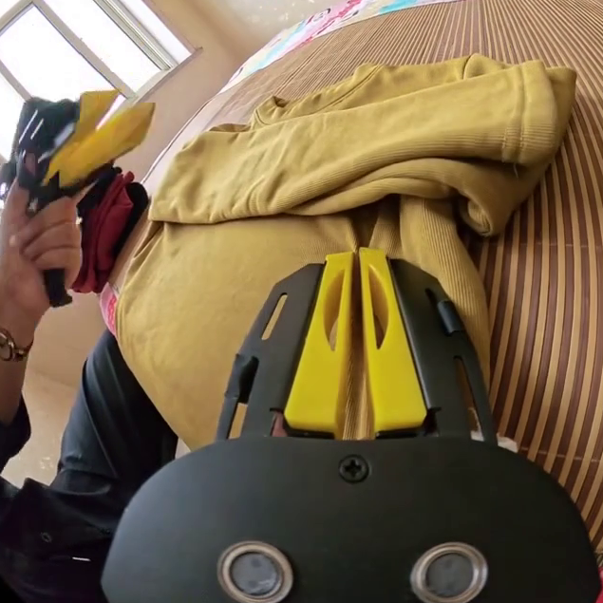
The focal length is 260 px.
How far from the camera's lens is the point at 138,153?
51.48 inches

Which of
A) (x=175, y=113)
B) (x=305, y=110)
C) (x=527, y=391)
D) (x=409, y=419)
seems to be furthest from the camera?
(x=175, y=113)

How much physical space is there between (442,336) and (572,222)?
0.112m

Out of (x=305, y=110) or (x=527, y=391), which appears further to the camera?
(x=305, y=110)

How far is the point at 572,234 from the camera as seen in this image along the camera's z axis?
8.7 centimetres

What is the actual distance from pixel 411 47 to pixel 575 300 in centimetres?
42.2

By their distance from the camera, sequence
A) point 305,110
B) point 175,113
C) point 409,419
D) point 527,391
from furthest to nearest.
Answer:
point 175,113
point 305,110
point 527,391
point 409,419

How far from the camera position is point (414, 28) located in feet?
0.912

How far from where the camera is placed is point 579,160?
8.7 cm

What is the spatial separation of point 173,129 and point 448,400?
1.887 meters

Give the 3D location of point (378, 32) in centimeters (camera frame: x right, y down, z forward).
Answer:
(12.9, -54.4, 34.5)

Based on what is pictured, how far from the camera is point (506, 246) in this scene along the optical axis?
0.111 m

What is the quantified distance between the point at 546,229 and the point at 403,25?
21.44 inches

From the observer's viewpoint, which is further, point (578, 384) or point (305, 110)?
point (305, 110)

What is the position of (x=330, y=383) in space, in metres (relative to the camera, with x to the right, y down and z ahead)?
(0.007, 0.022, 0.071)

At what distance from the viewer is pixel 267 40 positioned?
1217 millimetres

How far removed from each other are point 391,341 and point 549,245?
0.352ft

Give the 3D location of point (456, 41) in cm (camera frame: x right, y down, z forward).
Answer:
(19.2, -34.7, 20.0)

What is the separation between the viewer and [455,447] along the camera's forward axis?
46mm

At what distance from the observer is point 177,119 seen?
134.5 centimetres

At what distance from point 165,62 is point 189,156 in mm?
1846

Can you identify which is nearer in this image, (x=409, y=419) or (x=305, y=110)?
(x=409, y=419)

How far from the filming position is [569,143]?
9.3 cm
